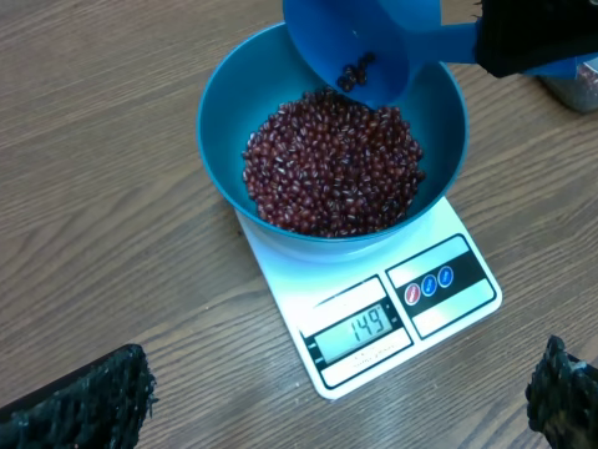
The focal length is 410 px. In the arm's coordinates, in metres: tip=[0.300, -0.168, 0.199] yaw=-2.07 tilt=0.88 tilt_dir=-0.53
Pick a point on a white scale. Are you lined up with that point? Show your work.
White scale: at (370, 307)
Spot straight below the gripper: (334, 393)
Offset right in the picture ≈ 0.024 m
Offset up in the picture ≈ 0.058 m
Picture right, in the arm's axes = (cos(yaw), sin(yaw)) = (cos(-2.07), sin(-2.07)) = (-0.479, -0.878)
Picture up, in the arm's axes = (-sin(yaw), cos(yaw)) = (0.878, -0.479)
Move = offset right × picture right + offset up × picture up = 0.024 × (-0.479, -0.878) + 0.058 × (0.878, -0.479) = (0.039, -0.049) m
New position = tip + move = (0.300, -0.168) + (0.039, -0.049) = (0.339, -0.217) m
Distance to move = √(0.039² + (-0.049)²) = 0.063 m
Lined up (within 0.02 m)? 0.063 ≥ 0.02, so no
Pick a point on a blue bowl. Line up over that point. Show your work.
Blue bowl: at (263, 76)
Spot straight below the gripper: (334, 393)
Offset right in the picture ≈ -0.057 m
Offset up in the picture ≈ 0.209 m
Picture right, in the arm's axes = (cos(yaw), sin(yaw)) = (cos(-2.07), sin(-2.07)) = (-0.479, -0.878)
Picture up, in the arm's axes = (-sin(yaw), cos(yaw)) = (0.878, -0.479)
Move = offset right × picture right + offset up × picture up = -0.057 × (-0.479, -0.878) + 0.209 × (0.878, -0.479) = (0.211, -0.050) m
New position = tip + move = (0.300, -0.168) + (0.211, -0.050) = (0.511, -0.218) m
Distance to move = √(0.211² + (-0.050)²) = 0.217 m
Lined up to begin with (within 0.02 m)? 0.217 ≥ 0.02, so no
